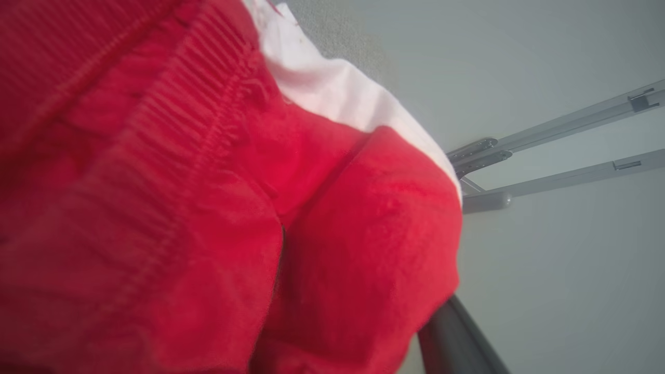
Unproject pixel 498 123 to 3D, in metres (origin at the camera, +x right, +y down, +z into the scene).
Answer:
(0.331, -0.165, 0.509)

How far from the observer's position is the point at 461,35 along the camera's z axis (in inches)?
16.06

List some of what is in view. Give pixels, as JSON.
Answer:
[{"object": "red gathered-fabric garment", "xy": [208, 208]}, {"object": "white panel", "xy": [333, 93]}]

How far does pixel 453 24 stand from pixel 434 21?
3.0 cm

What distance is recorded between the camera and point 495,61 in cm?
42.5

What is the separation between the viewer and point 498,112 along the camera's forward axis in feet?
1.614

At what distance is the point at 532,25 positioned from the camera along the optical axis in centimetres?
36.8

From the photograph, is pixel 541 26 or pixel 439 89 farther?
pixel 439 89

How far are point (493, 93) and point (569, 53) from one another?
116mm

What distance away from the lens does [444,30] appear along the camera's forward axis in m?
0.408

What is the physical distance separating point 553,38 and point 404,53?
0.223 meters

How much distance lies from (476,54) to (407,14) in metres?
0.135

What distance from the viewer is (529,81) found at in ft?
1.426

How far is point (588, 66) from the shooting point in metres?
0.389

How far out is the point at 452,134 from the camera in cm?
55.9

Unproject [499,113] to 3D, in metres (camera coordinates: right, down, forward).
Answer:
(0.324, -0.180, 0.493)
